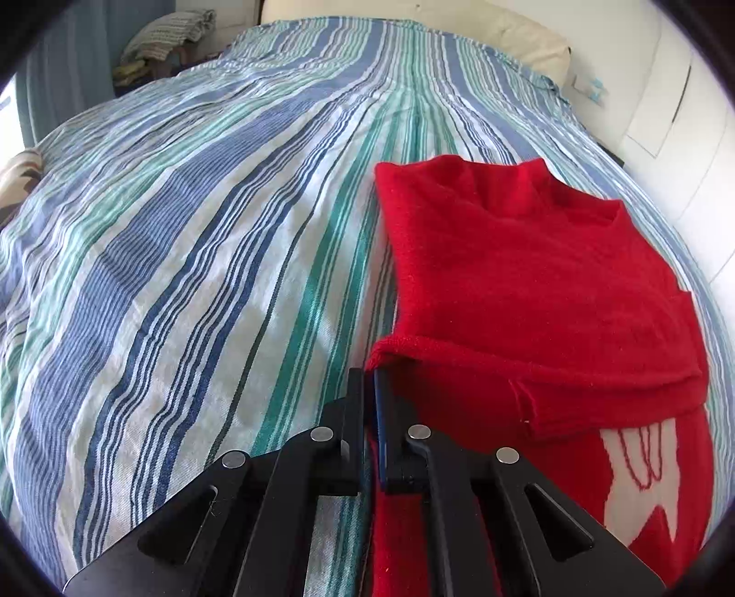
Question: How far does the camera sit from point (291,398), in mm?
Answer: 99

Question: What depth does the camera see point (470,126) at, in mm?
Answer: 329

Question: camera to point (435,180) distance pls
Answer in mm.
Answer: 173

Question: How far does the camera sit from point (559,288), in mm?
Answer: 134

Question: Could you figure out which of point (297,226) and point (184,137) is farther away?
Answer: point (184,137)

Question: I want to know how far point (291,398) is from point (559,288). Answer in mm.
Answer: 150

